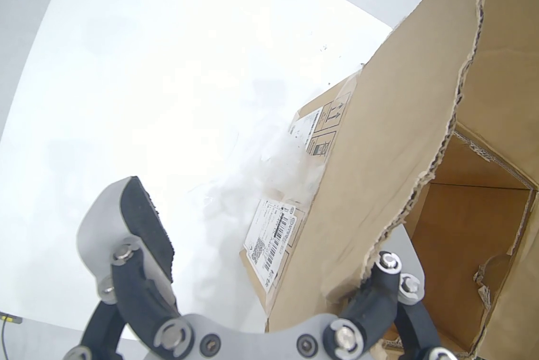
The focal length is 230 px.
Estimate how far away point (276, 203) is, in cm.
26.5
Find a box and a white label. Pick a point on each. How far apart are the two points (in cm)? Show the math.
Box: pixel (454, 96), depth ≈ 7.5 cm
White label: pixel (274, 220), depth ≈ 24.8 cm
Difference across the image ≈ 8.6 cm
Depth difference = 24.8 - 7.5 = 17.3 cm
Total distance = √(difference across the image² + depth difference²) = √(8.6² + 17.3²) = 19.3 cm
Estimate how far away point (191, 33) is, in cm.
30.3
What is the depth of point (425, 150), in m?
0.078
